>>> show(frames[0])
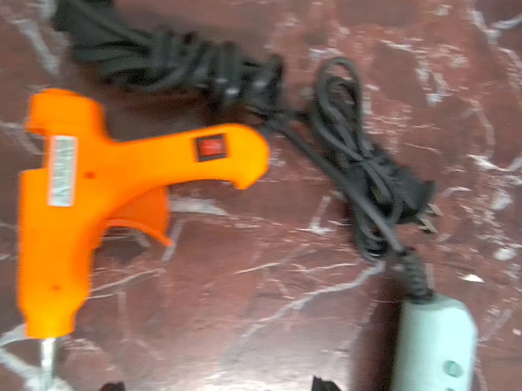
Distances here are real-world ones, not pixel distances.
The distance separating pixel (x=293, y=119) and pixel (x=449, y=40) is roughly 0.11 metres.
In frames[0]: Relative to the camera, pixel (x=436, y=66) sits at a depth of 0.22 metres.
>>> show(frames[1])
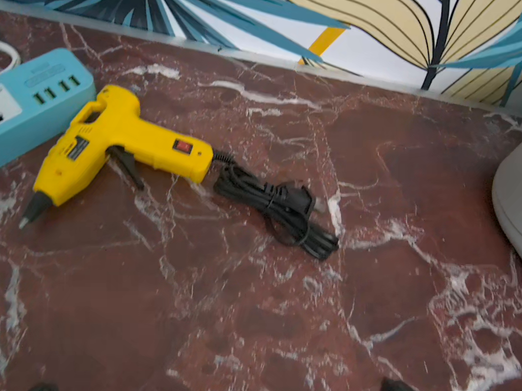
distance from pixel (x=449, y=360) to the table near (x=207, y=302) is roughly 0.20 metres
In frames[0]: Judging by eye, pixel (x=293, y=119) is 0.19 metres from the camera.
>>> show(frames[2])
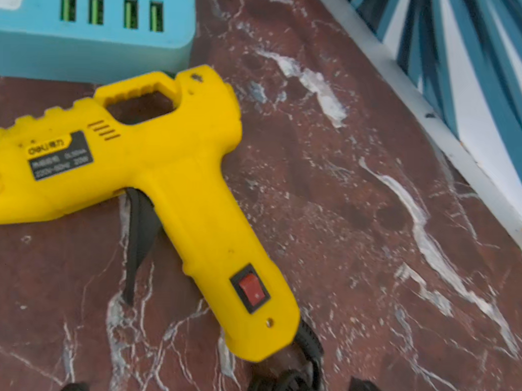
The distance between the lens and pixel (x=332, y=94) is 0.19 metres.
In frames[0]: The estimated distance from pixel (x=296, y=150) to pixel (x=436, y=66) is 0.10 metres.
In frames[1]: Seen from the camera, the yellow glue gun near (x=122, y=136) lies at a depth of 0.26 metres.
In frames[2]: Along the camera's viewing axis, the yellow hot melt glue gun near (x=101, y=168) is 0.11 metres out.
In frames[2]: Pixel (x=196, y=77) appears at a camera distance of 0.13 metres.
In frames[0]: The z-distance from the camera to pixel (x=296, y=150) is 0.19 metres.
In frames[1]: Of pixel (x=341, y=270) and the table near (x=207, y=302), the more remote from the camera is pixel (x=341, y=270).
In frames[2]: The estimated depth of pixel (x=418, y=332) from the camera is 0.18 metres.
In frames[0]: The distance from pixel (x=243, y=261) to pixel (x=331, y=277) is 0.05 metres.
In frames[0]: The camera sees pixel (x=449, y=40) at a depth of 0.22 metres.
